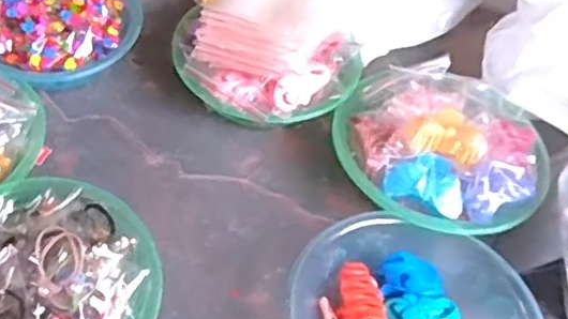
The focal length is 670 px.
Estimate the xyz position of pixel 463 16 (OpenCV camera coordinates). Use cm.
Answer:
(26.4, -21.9, 109.0)

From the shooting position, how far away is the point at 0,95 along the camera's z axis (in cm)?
77.4

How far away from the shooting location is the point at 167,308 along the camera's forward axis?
71.7cm

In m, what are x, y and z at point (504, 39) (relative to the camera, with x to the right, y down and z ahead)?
(0.286, -0.163, 0.974)

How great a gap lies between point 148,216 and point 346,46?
340 millimetres

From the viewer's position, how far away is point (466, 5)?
1094 mm

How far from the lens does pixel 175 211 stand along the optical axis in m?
0.791

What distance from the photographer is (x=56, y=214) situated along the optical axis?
0.667m

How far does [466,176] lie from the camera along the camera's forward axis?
77.8 centimetres

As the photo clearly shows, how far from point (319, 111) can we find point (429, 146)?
13.2cm

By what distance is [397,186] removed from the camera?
78.6 centimetres

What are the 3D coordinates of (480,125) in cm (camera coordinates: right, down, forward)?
(21.6, -3.9, 82.3)

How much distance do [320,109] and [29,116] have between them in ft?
1.156

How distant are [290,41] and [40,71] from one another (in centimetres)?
31.6

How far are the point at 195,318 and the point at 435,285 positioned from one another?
25.5 cm

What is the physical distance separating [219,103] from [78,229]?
24.4cm

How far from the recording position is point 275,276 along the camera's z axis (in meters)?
0.776

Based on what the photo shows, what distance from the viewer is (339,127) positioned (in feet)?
2.753
